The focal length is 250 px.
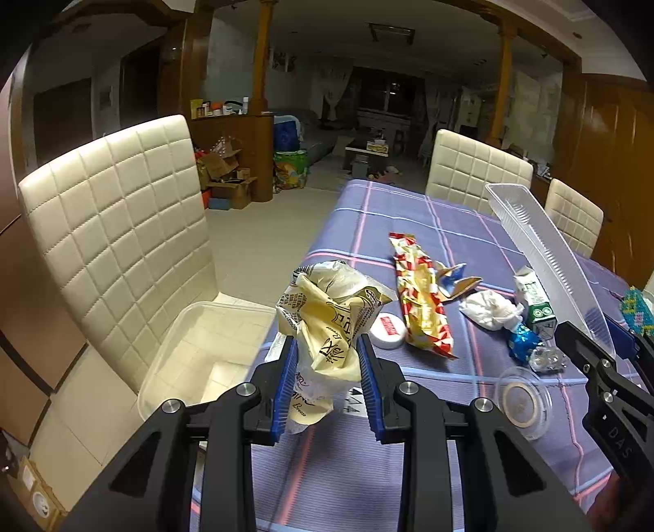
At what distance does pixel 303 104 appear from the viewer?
4506mm

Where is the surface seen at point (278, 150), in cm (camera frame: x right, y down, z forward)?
(-53.4, -138.8, 245.7)

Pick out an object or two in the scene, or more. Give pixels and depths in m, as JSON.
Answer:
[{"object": "white cap", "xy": [388, 329], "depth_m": 0.243}, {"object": "crumpled yellow plastic bag", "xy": [329, 323], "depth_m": 0.111}]

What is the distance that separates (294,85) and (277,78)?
82.3 cm

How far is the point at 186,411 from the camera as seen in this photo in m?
0.063

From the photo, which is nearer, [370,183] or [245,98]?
[370,183]

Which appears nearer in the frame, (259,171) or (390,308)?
(390,308)

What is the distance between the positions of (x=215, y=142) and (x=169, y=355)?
2.323 m

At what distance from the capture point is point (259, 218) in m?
2.075

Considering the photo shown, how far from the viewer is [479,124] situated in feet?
10.444

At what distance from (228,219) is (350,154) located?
6.673 ft

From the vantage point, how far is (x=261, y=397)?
2.91 inches

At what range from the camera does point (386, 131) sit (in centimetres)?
510.5

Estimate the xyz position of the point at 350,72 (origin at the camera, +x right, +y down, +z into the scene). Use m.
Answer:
(0.545, -4.675, 4.302)

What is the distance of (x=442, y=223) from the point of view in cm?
49.7

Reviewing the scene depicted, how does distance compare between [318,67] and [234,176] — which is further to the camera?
[318,67]

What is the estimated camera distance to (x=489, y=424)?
0.167 feet

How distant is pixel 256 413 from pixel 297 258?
1.639 meters
